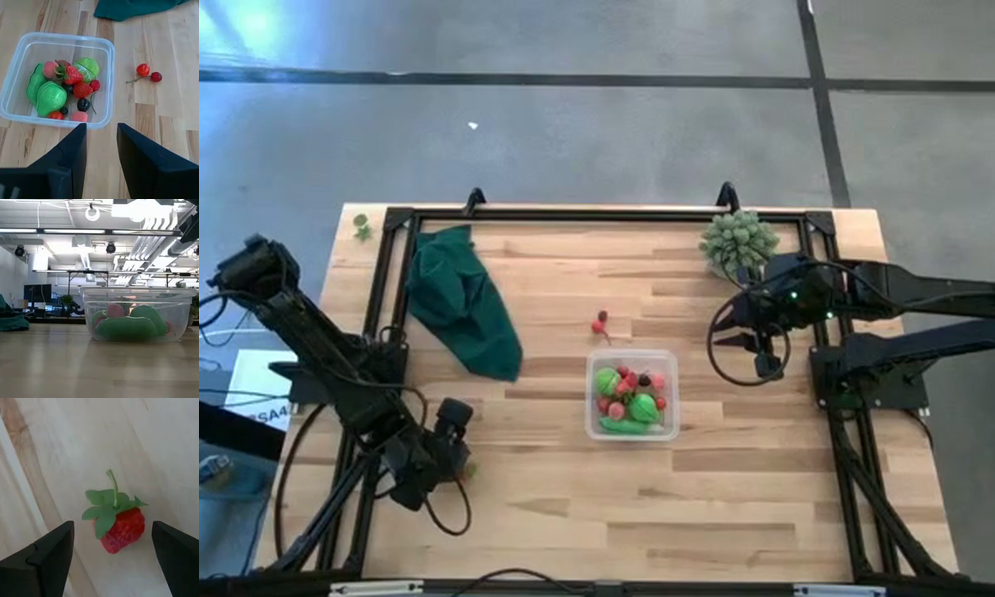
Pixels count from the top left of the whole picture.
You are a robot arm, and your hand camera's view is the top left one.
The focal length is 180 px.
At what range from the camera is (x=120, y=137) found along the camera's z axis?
96 millimetres

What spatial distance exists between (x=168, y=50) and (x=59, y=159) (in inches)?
16.80

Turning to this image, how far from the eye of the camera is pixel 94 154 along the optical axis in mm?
303

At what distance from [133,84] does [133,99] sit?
34 mm

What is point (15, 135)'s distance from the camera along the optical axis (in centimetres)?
30.4

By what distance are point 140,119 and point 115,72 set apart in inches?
4.39

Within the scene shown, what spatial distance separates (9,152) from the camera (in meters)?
0.29

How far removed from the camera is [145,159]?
2.63 inches

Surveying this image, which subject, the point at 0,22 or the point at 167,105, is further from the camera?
the point at 0,22

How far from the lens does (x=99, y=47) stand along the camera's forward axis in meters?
0.38

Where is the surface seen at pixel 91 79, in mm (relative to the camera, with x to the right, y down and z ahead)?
(-16, -37, 337)

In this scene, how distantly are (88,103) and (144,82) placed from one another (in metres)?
0.13

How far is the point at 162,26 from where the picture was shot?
46.6 centimetres

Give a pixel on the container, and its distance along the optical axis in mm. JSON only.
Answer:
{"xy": [17, 83], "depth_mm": 340}

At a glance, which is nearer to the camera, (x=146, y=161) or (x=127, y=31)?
(x=146, y=161)

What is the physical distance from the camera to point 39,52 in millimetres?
389

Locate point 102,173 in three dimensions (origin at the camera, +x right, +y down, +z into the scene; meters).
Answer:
(0.004, 0.120, 0.291)

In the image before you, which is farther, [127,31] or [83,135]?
[127,31]
